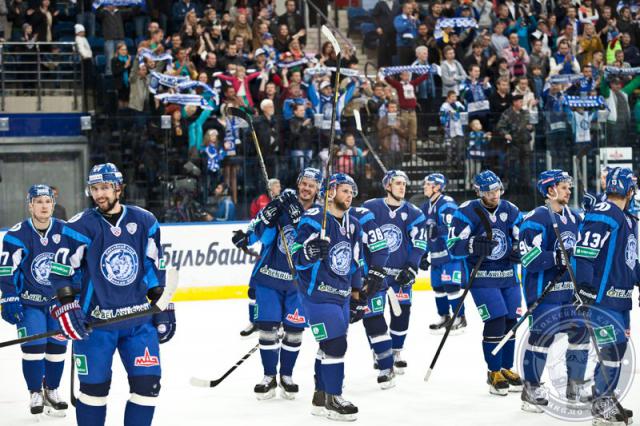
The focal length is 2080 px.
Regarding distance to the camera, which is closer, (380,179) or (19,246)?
(19,246)

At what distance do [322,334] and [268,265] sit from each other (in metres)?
1.77

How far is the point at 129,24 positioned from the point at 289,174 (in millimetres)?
4922

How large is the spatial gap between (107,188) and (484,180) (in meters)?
4.47

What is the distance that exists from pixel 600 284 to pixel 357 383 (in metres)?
3.95

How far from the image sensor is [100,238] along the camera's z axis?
10.4 m

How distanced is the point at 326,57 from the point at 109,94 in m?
3.14

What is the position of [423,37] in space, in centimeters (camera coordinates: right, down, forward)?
(147, -250, 2952)

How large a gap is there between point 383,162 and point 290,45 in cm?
359

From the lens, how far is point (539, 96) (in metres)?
29.2

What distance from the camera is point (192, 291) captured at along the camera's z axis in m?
24.1

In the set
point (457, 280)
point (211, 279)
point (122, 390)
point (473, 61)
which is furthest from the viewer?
point (473, 61)

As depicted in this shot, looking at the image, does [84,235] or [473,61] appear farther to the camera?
[473,61]

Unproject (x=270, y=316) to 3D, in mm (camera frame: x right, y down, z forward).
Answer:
(-342, 716, 14348)

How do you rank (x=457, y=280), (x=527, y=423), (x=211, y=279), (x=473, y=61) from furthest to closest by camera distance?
(x=473, y=61), (x=211, y=279), (x=457, y=280), (x=527, y=423)

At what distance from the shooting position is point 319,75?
88.3 feet

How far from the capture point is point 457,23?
98.5 ft

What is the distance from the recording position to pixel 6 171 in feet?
77.5

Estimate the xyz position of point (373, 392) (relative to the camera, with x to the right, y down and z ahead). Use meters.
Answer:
(0.38, 1.27, 14.69)

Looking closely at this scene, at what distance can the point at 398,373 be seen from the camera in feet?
51.8

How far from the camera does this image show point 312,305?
42.5 ft

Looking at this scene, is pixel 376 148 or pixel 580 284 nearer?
pixel 580 284

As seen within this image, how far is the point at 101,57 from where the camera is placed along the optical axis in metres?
27.8
